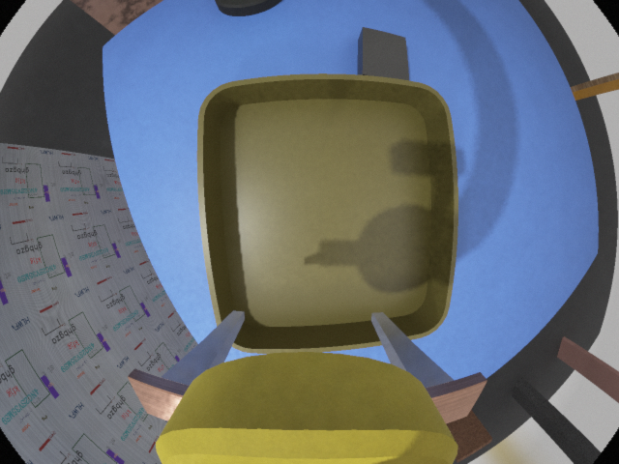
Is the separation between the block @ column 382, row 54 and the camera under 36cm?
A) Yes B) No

A) Yes

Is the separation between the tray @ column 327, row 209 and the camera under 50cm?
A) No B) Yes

B) Yes

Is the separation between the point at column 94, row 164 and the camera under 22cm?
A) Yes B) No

B) No

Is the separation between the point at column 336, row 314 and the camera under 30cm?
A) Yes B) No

A) Yes

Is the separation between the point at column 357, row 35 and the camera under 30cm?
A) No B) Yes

B) Yes

